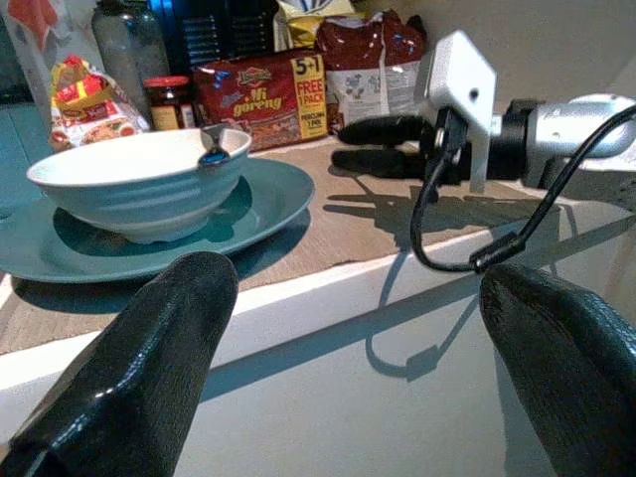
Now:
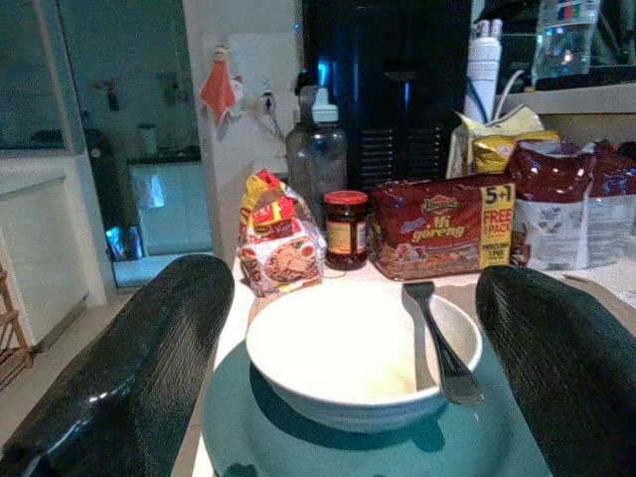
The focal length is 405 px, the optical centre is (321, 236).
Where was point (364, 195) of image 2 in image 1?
[185, 77]
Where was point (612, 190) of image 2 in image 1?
[400, 55]
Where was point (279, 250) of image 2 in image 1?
[94, 132]
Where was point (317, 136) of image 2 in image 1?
[125, 17]
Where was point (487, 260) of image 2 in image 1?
[307, 130]
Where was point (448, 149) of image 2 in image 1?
[273, 37]
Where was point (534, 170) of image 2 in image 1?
[336, 41]
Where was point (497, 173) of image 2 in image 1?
[307, 47]
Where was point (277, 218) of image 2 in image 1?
[83, 96]
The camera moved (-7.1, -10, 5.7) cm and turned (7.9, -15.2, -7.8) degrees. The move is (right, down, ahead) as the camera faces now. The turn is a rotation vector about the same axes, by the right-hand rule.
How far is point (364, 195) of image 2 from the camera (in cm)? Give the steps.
In image 1: (185, 77)
Lens distortion: small
Corrected for the turn = (185, 77) rotated by (-7.9, 15.2, 7.8) degrees = (317, 136)
Parallax in y = 136 − 195 = -59 px
Pixels from centre = 136 − 236 = -100 px
Depth = (focal length × move down − pixels from centre × move ahead) ÷ parallax = (405 × (-10) − (-100) × 5.7) ÷ (-59) = (-4050 − (-570)) ÷ (-59) = -3480 ÷ (-59) = 59.0 cm
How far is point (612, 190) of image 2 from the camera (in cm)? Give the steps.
In image 1: (400, 55)
Lens distortion: small
Corrected for the turn = (400, 55) rotated by (-7.9, 15.2, 7.8) degrees = (535, 125)
Parallax in x = 535 − 612 = -77 px
Pixels from centre = 535 − 321 = 214 px
Depth = (focal length × move right − pixels from centre × move ahead) ÷ parallax = (405 × (-7.1) − 214 × 5.7) ÷ (-77) = (-2875.5 − 1219.8) ÷ (-77) = -4095.3 ÷ (-77) = 53.2 cm
